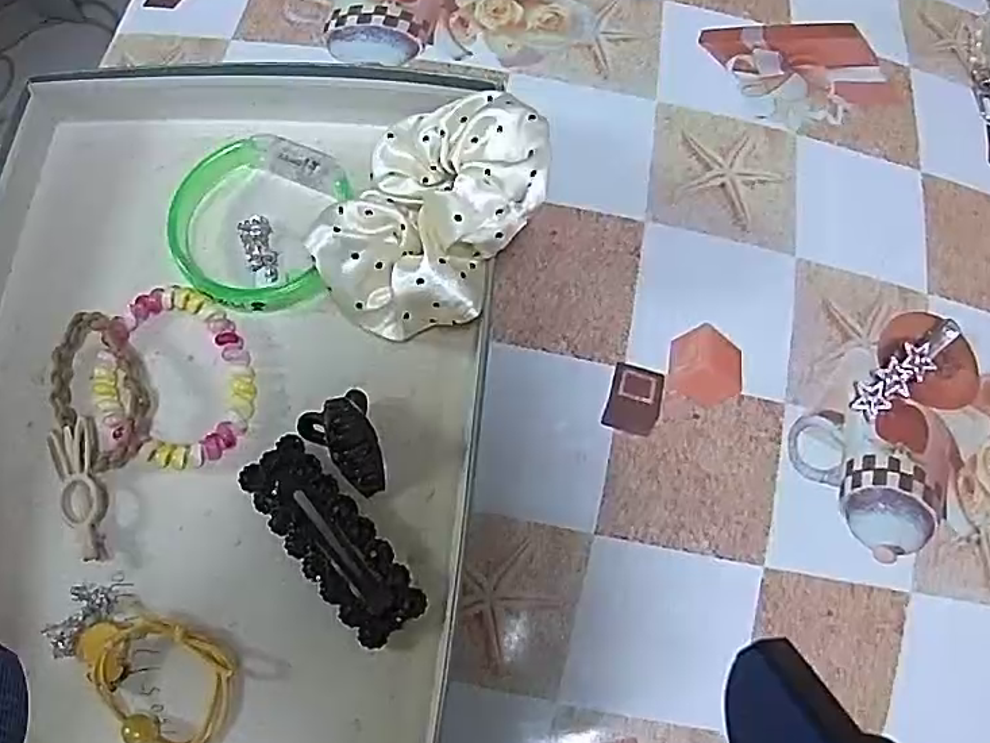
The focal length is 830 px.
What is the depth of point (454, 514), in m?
0.296
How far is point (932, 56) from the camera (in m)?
0.328
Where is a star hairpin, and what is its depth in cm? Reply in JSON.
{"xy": [910, 362], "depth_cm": 28.5}
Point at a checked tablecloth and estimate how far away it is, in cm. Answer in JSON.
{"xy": [801, 165], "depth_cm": 32.1}
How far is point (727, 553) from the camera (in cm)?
28.4
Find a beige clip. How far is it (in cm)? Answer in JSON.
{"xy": [84, 437], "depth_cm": 30.7}
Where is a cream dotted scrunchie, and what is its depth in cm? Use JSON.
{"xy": [443, 206], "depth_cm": 27.3}
